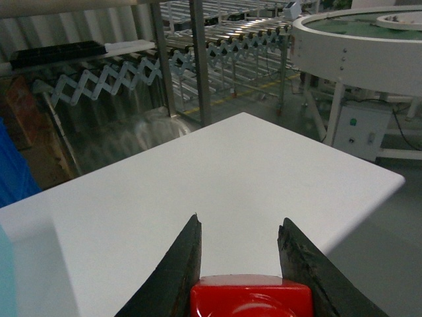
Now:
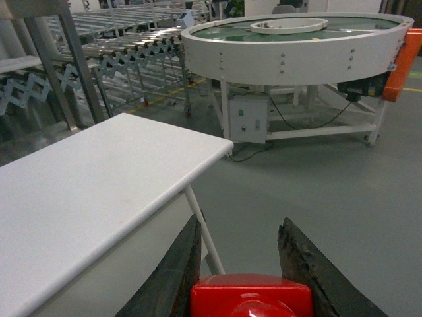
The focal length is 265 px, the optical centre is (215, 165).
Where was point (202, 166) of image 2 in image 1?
[370, 206]
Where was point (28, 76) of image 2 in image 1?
[140, 59]
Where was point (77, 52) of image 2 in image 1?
[200, 39]
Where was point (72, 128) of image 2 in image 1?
[172, 115]
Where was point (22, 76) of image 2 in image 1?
[134, 60]
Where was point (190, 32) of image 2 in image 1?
[302, 23]
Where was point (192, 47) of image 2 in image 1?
[306, 40]
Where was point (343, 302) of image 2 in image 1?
on the gripper
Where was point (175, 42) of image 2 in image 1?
[280, 34]
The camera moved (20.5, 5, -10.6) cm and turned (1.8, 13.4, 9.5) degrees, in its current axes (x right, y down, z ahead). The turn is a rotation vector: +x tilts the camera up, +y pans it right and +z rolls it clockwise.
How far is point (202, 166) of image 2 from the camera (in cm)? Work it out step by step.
Same point in image 1: (370, 206)
Lens distortion: small
With the camera's turn undone = (370, 206) rotated by (-1.8, -13.4, -9.5) degrees = (301, 191)
Disparity in x = 301 - 202 = 99 px
Pixels from centre = 301 - 215 = 86 px
Depth = (focal length * move right - pixels from centre * move ahead) / disparity = (265 * 20.5 - 86 * (-10.6)) / 99 = (5432.5 - (-911.6)) / 99 = 6344.1 / 99 = 64.1 cm
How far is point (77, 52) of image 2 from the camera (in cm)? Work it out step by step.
Same point in image 1: (200, 39)
Lens distortion: small
With the camera's turn undone = (200, 39) rotated by (-1.8, -13.4, -9.5) degrees = (116, 53)
Disparity in x = 116 - 77 = 39 px
Pixels from centre = 116 - 215 = -99 px
Depth = (focal length * move right - pixels from centre * move ahead) / disparity = (265 * 20.5 - (-99) * (-10.6)) / 39 = (5432.5 - 1049.4) / 39 = 4383.1 / 39 = 112.4 cm
